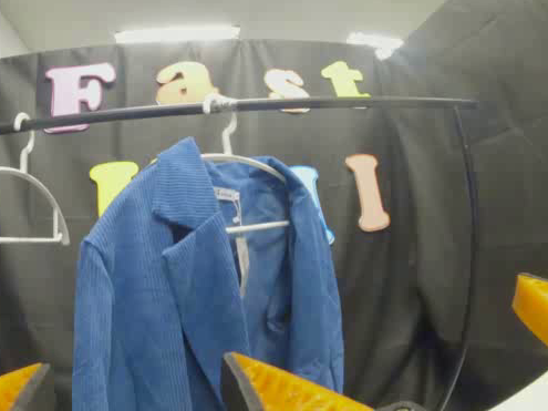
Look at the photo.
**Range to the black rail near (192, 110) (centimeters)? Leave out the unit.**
46.0

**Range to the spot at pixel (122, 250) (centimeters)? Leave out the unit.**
30.4

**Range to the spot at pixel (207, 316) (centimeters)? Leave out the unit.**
34.5

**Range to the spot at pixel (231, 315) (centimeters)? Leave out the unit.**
34.7

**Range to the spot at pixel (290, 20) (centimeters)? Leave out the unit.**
277.2

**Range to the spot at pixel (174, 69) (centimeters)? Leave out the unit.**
124.6

